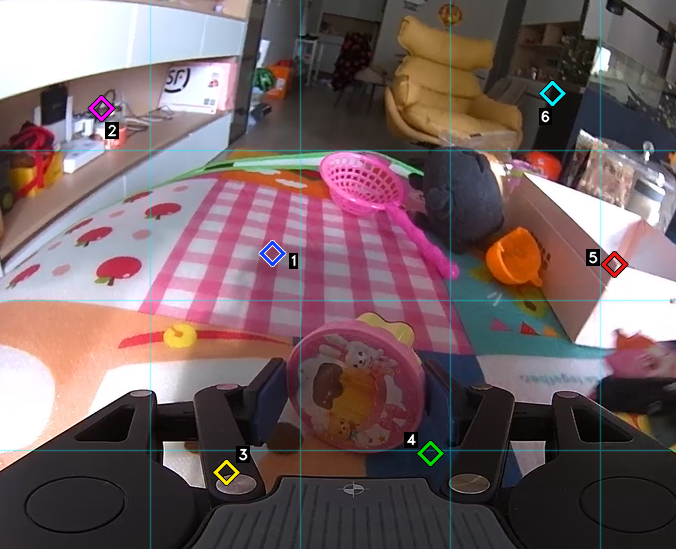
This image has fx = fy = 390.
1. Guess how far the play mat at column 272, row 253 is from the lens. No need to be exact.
Around 27 cm.
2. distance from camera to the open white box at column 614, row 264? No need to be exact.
The open white box at column 614, row 264 sits about 21 cm away.
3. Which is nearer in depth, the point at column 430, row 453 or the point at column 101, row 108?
The closer one is the point at column 430, row 453.
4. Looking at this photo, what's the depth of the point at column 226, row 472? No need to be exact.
I'd estimate 6 cm.
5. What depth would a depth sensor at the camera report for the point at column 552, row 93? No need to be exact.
The depth is 212 cm.
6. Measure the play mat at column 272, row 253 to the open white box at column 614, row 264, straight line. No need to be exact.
Somewhere around 23 cm.
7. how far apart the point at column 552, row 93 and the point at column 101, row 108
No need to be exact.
Best guess: 253 cm.
